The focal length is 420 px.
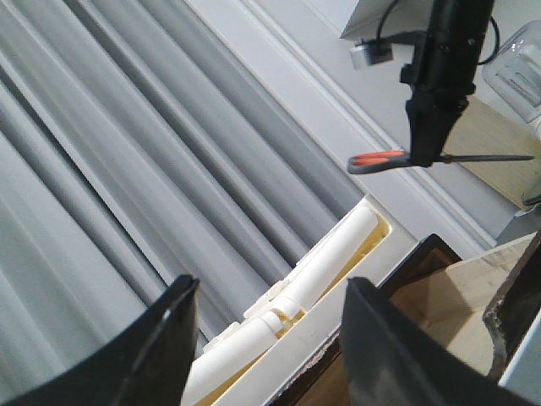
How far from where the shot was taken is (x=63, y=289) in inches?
32.49

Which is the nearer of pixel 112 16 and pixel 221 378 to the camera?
pixel 221 378

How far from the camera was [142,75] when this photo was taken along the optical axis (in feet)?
3.592

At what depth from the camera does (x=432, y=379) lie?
68mm

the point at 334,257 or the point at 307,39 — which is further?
the point at 307,39

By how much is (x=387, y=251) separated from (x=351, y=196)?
0.758m

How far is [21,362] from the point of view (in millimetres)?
737

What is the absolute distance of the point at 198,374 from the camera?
32.5cm

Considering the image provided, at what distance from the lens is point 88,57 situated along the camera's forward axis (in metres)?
1.058

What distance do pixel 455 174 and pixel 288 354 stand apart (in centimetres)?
104.3

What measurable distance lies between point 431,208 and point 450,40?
86.8 centimetres

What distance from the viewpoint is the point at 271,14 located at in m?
1.290

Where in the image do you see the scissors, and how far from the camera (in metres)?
[377,160], 0.476 metres

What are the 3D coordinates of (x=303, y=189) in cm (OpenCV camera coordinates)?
(8.5, 1.0, 109.4)

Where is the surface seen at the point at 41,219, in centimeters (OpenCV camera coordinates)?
(-46.2, 6.7, 84.9)

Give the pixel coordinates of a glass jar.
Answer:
[516,72]

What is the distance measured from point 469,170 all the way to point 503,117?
0.639ft

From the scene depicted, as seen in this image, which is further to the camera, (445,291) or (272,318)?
(445,291)

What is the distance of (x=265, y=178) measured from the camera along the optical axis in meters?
1.099
